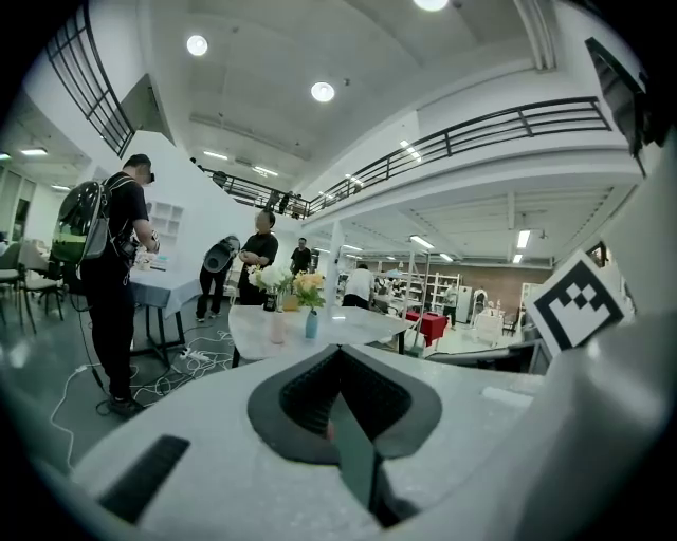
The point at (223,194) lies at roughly 318 cm from the camera.
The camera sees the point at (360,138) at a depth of 391 cm.
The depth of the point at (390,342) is 261 cm.
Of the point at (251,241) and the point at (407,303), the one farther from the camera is the point at (407,303).
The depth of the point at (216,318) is 222 cm.
